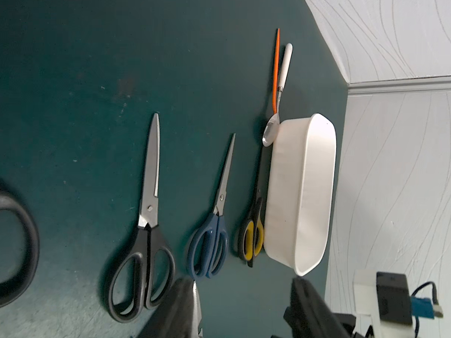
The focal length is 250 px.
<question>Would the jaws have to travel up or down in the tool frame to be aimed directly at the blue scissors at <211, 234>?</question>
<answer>Down</answer>
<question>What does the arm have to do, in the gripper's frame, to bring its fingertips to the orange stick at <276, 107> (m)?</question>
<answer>0.051m to the right, 0.032m down, 0.326m forward</answer>
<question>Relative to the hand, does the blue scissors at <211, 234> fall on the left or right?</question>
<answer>Left</answer>
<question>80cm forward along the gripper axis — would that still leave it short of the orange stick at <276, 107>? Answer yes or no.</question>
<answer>No</answer>
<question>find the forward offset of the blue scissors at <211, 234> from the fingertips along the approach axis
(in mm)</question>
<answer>Approx. 159mm</answer>
